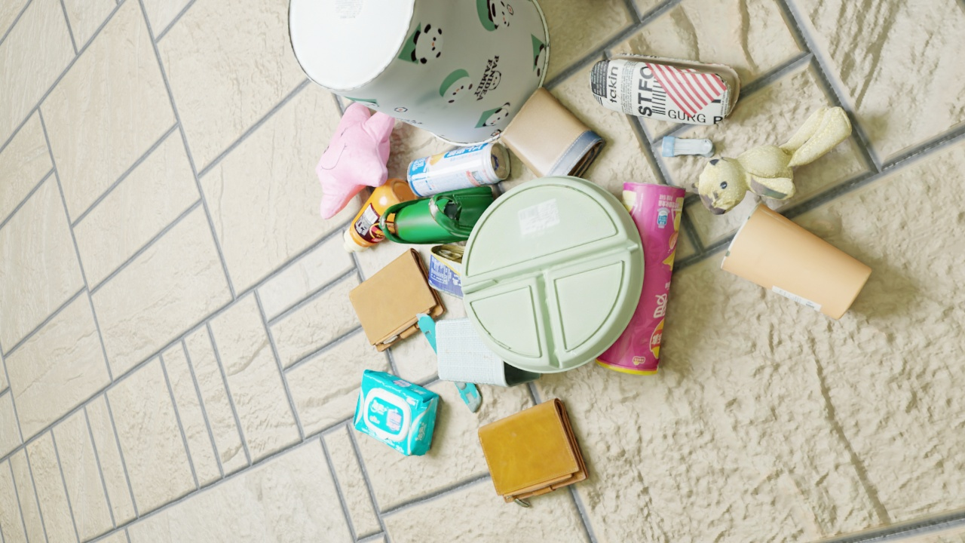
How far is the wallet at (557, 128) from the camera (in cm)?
86.3
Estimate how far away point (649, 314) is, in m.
0.748
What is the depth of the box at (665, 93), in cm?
78.0
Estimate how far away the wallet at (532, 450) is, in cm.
88.5
